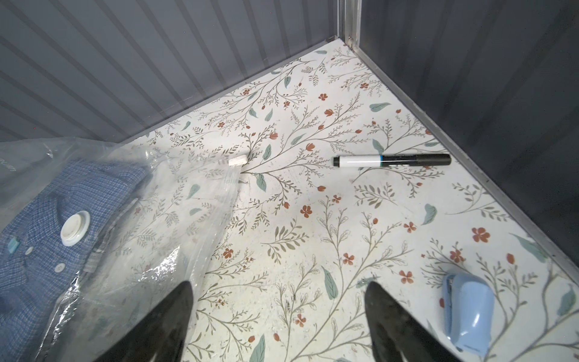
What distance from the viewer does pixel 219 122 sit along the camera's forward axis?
438mm

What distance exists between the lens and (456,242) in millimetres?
232

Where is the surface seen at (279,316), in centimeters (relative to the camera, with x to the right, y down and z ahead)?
(-0.4, 15.5, 24.3)

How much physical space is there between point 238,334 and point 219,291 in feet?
0.183

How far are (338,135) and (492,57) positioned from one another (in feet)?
0.647

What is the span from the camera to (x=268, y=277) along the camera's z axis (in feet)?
0.877

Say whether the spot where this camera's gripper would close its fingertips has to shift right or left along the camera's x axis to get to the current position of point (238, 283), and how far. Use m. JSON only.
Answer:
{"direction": "left", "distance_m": 0.060}

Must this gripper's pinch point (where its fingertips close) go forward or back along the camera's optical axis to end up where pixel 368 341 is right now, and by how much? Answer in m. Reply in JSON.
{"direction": "forward", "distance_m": 0.118}

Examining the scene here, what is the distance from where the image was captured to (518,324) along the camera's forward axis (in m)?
0.191

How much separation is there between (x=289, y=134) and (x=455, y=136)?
0.897 feet

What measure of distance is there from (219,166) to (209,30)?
0.251 meters

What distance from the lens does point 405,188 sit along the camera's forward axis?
0.275 meters

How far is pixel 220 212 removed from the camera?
1.087 ft

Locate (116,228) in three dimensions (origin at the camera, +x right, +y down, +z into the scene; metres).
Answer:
(-0.307, 0.086, 0.374)

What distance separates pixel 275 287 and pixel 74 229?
332 mm

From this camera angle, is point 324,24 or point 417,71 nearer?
point 417,71

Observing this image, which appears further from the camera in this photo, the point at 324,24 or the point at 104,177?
the point at 324,24

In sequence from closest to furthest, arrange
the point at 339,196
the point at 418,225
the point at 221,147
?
the point at 418,225 < the point at 339,196 < the point at 221,147

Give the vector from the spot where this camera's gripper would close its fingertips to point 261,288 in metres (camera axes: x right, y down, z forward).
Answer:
(-0.028, 0.082, 0.168)

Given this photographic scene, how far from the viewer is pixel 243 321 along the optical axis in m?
0.250

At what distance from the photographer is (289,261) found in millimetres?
270

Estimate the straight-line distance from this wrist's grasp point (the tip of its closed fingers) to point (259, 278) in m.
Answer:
0.191

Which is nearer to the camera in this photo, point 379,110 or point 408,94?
point 379,110

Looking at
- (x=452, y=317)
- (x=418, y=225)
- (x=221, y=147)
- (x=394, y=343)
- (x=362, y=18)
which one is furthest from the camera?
(x=362, y=18)

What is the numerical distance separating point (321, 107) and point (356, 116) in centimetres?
6.6

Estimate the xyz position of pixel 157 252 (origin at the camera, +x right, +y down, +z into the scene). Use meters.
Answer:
(-0.202, 0.111, 0.327)

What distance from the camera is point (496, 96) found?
0.822ft
